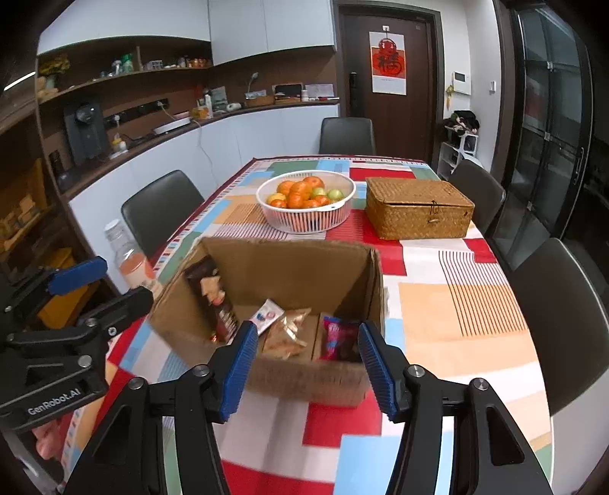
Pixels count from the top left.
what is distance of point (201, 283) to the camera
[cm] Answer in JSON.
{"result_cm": 28.0}
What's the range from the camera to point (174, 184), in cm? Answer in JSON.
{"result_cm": 86.5}
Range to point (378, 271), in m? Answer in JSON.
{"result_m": 0.233}
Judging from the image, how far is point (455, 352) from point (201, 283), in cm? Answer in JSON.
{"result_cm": 38.6}
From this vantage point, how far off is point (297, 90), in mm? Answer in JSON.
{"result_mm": 1684}
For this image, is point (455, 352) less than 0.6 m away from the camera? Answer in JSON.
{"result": true}
